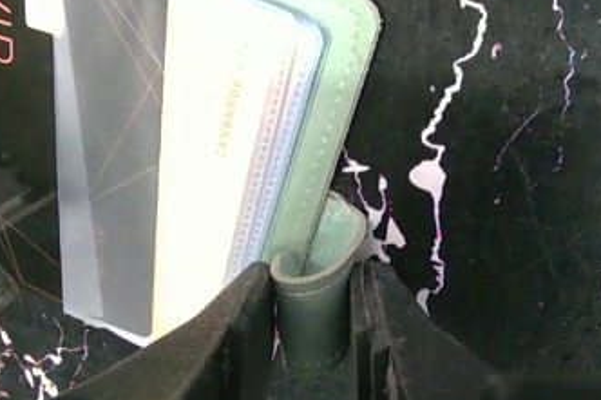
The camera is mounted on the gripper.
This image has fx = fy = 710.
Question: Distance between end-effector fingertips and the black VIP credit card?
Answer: Roughly 0.077 m

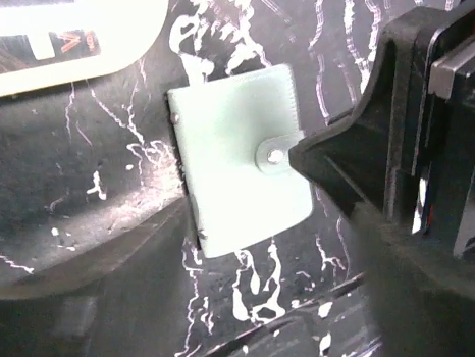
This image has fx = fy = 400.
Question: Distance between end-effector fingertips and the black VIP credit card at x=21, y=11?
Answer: Roughly 0.151 m

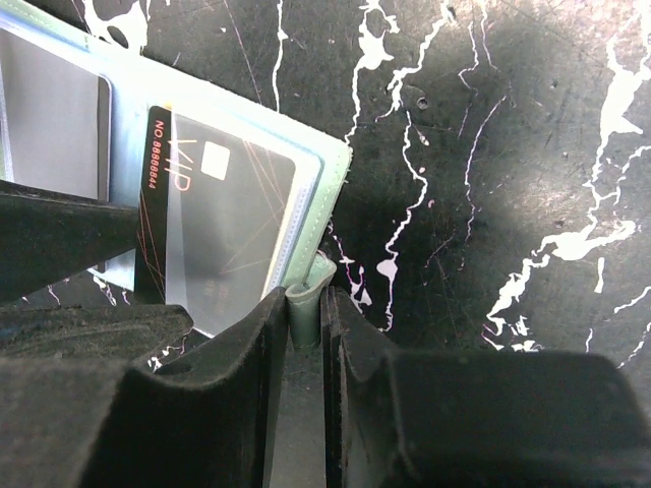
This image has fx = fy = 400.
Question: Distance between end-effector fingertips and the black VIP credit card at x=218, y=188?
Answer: Roughly 0.049 m

